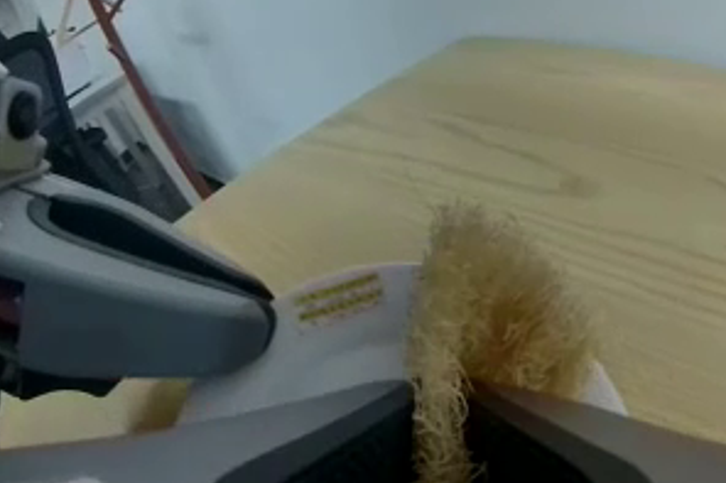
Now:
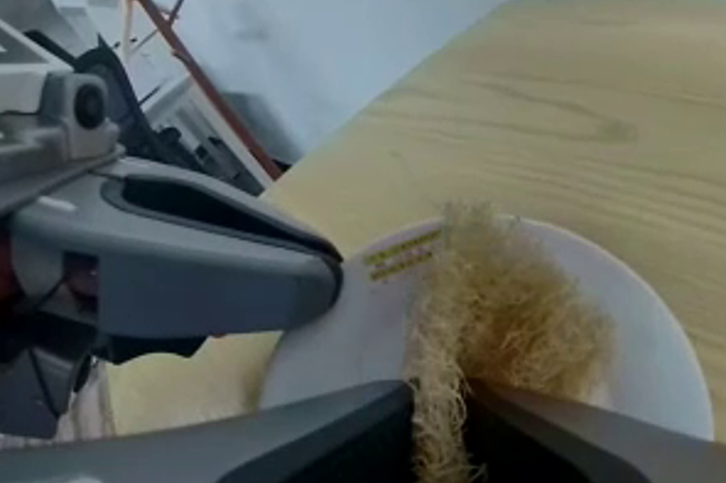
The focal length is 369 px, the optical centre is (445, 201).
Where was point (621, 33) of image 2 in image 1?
[579, 83]
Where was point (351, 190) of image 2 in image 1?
[283, 225]
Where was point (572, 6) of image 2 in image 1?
[529, 51]
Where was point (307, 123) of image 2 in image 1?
[242, 139]
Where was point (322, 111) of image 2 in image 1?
[258, 128]
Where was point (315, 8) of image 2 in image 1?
[264, 21]
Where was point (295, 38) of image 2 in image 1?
[239, 49]
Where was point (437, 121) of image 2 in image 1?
[383, 157]
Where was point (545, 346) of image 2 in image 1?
moved
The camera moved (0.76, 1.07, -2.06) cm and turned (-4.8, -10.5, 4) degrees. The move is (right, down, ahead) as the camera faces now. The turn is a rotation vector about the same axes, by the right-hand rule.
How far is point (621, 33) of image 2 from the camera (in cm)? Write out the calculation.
Match in image 1: (579, 83)
Lens distortion: too large to triangulate
Depth by eye ≈ 29.9 cm
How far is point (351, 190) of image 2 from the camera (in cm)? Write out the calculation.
Match in image 1: (283, 225)
Lens distortion: too large to triangulate
Depth by eye ≈ 27.5 cm
